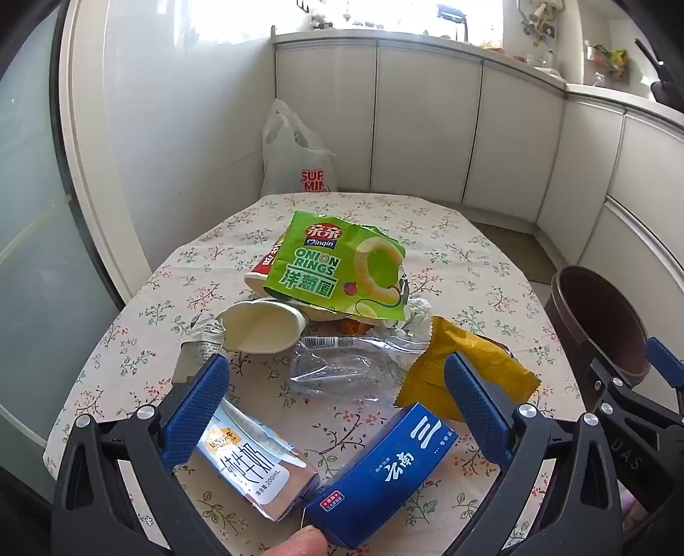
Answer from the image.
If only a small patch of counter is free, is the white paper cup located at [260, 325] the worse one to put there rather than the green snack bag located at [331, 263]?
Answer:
No
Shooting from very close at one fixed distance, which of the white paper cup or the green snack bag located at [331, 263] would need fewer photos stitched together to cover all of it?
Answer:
The white paper cup
